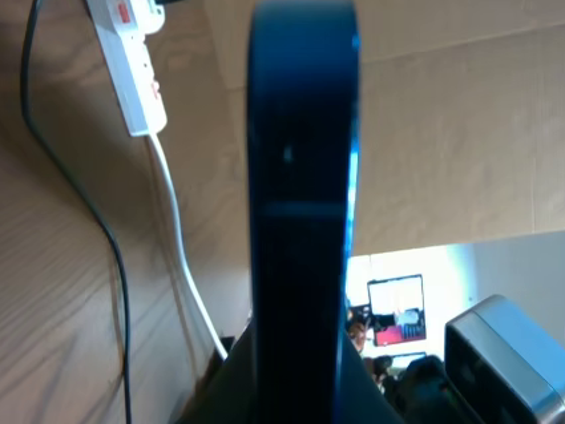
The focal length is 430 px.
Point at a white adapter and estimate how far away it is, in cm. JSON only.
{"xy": [128, 13], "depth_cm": 40.4}
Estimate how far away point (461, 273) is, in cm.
352.3
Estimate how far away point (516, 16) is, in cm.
77.1
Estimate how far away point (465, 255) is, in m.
3.473
